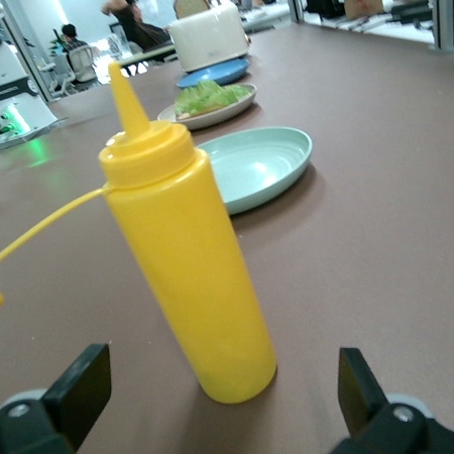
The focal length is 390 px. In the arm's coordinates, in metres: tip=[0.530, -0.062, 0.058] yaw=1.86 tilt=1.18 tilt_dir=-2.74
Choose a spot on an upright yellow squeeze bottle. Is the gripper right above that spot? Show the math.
Upright yellow squeeze bottle: pixel (186, 262)
Spot straight below the gripper: (266, 434)
Error right in the picture ≈ -0.007 m
Error up in the picture ≈ 0.020 m
Picture right, in the arm's axes = (cos(yaw), sin(yaw)) = (cos(1.86), sin(1.86)) = (-0.285, 0.958)
Picture up, in the arm's axes = (-sin(yaw), cos(yaw)) = (-0.958, -0.285)
Move = error right × picture right + error up × picture up = -0.007 × (-0.285, 0.958) + 0.020 × (-0.958, -0.285) = (-0.017, -0.012) m
Target = tip + move = (0.530, -0.062) + (-0.017, -0.012) = (0.513, -0.074) m
Distance to move = √((-0.017)² + (-0.012)²) = 0.021 m
Lined up (within 0.02 m)? 0.021 ≥ 0.02, so no
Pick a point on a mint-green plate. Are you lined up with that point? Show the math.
Mint-green plate: pixel (257, 167)
Spot straight below the gripper: (266, 434)
Error right in the picture ≈ 0.006 m, ignoring height (the point only appears left of the landing spot because of the viewpoint)
Error up in the picture ≈ 0.317 m
Picture right, in the arm's axes = (cos(yaw), sin(yaw)) = (cos(1.86), sin(1.86)) = (-0.285, 0.958)
Picture up, in the arm's axes = (-sin(yaw), cos(yaw)) = (-0.958, -0.285)
Move = error right × picture right + error up × picture up = 0.006 × (-0.285, 0.958) + 0.317 × (-0.958, -0.285) = (-0.305, -0.085) m
Target = tip + move = (0.530, -0.062) + (-0.305, -0.085) = (0.225, -0.147) m
Distance to move = √((-0.305)² + (-0.085)²) = 0.317 m
Lined up (within 0.02 m)? 0.317 ≥ 0.02, so no
